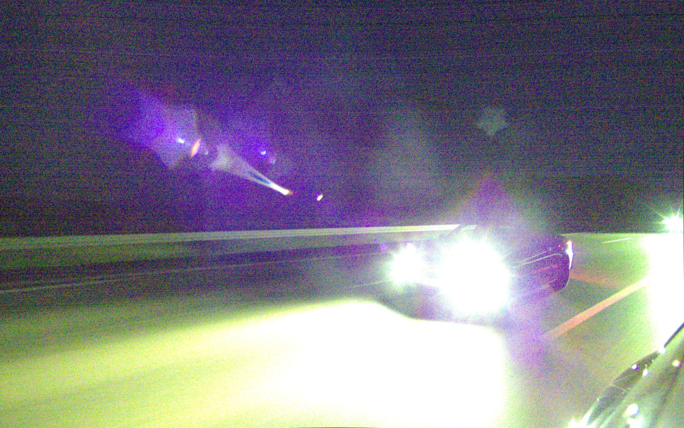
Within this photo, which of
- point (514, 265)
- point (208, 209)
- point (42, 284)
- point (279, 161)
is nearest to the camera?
point (514, 265)

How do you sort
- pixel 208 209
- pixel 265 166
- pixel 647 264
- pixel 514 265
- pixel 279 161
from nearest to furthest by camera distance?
pixel 514 265 < pixel 647 264 < pixel 208 209 < pixel 279 161 < pixel 265 166

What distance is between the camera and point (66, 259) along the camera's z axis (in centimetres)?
1046

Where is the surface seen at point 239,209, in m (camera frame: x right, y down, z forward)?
(-4.95, -0.01, 17.97)

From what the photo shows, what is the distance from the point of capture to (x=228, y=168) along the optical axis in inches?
721

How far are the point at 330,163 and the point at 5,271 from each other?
50.0 ft

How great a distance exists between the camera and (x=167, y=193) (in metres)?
17.4

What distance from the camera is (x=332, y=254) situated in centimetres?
1291

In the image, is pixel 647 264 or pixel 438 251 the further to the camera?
pixel 647 264

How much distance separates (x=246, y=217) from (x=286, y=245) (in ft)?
12.9

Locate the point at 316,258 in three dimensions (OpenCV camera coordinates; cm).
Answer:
(-70, 154, 1169)

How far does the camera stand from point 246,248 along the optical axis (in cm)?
1388

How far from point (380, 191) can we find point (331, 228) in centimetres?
683

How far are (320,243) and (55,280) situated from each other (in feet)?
32.5

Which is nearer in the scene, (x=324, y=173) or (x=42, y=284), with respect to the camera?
(x=42, y=284)

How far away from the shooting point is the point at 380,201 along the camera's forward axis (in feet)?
73.3

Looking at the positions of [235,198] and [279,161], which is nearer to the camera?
[279,161]

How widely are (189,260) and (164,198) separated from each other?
6.12m

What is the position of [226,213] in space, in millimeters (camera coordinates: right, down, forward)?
(-5526, 146, 17665)

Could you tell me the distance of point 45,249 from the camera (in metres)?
10.7

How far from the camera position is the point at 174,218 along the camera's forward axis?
16.4m

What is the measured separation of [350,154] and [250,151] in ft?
16.4

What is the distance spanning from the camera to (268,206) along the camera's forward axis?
1854cm
